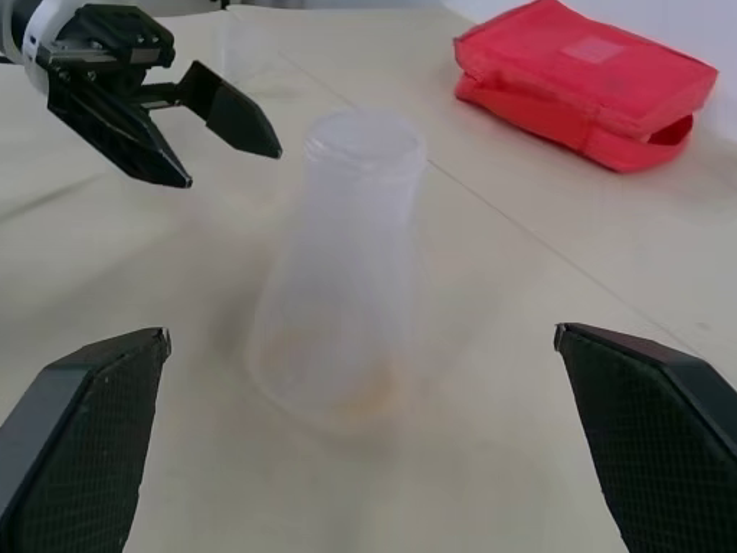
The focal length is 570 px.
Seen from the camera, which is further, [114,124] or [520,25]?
[520,25]

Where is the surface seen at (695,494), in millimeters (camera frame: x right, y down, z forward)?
(38, 25, 67)

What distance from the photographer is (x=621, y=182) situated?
0.571m

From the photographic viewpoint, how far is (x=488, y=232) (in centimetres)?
45.3

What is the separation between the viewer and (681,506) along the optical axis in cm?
6.9

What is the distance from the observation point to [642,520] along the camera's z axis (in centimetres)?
7.6

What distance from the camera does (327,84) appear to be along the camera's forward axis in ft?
2.081

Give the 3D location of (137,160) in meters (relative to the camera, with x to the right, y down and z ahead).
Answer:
(-0.112, -0.056, 0.270)

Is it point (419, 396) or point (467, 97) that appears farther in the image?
point (467, 97)

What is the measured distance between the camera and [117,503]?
0.075 meters

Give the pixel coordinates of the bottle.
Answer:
[334, 285]

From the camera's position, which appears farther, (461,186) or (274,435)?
(461,186)

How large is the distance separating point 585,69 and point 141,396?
62.7cm

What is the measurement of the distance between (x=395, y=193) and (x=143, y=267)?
19.3 centimetres

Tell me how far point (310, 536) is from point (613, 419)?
0.182 meters

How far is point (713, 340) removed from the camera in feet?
1.298

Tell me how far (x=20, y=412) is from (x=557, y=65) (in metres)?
0.637

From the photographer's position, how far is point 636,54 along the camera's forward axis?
2.155ft
